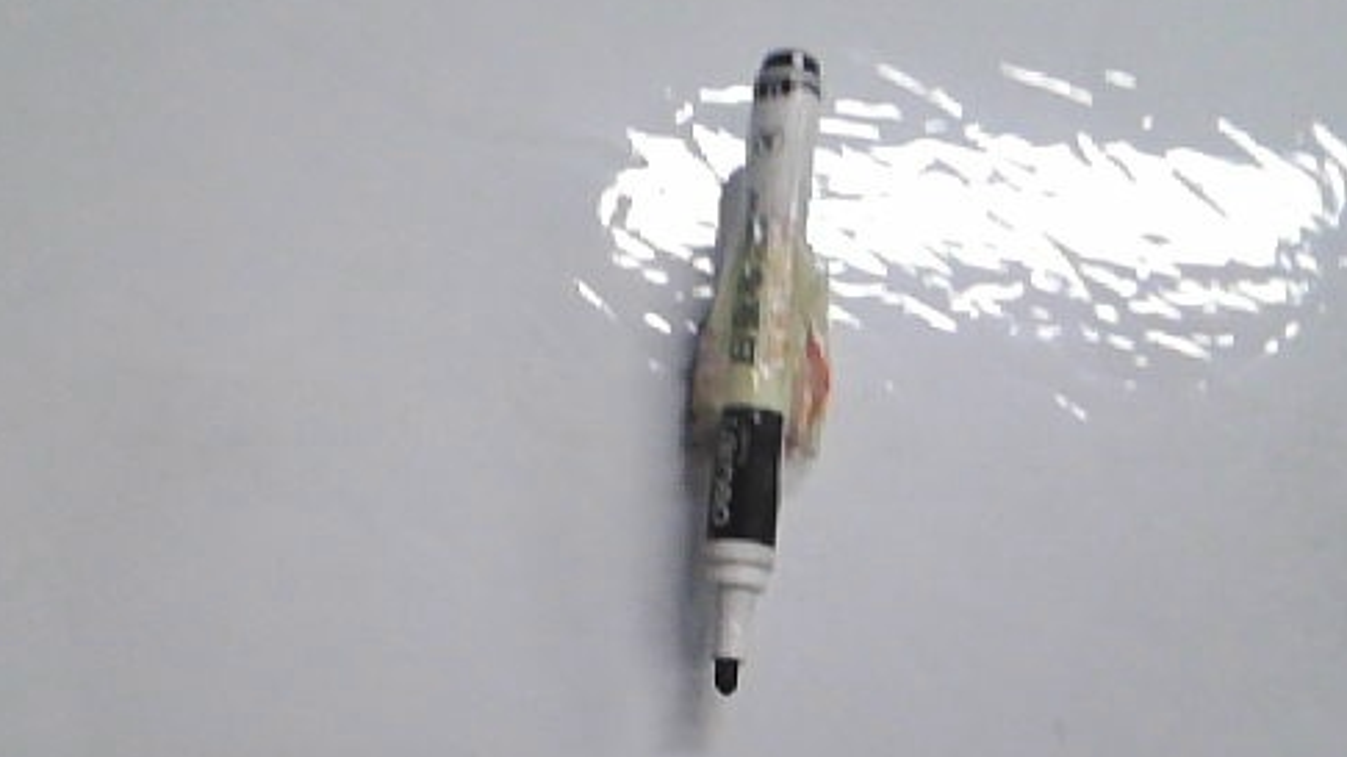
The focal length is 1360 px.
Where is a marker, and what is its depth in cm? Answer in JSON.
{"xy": [763, 375], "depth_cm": 28.1}
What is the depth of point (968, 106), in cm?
33.4
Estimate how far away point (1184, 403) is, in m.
0.320
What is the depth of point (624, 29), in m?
0.328
